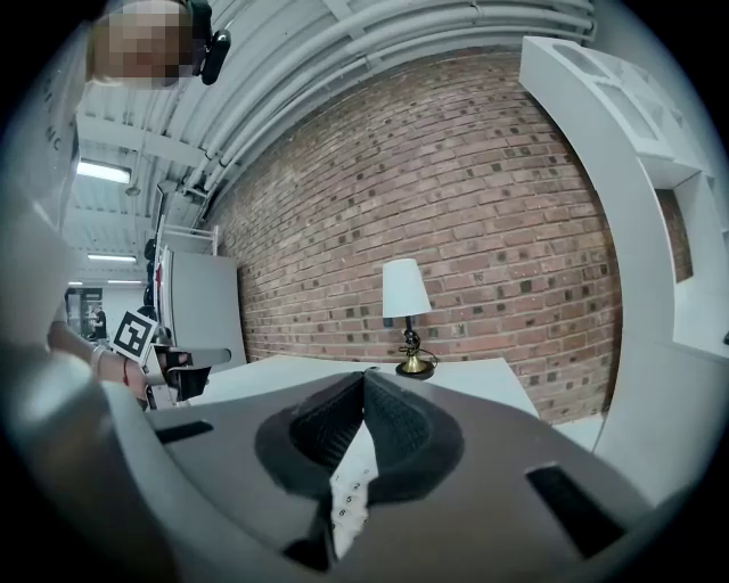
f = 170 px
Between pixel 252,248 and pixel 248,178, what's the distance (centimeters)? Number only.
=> 78.9
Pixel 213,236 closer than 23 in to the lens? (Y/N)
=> N
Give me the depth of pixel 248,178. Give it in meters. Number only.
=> 1.286
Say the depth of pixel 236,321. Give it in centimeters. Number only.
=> 110.6
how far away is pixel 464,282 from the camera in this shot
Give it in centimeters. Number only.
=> 56.7
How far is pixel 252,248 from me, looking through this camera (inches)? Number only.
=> 46.2
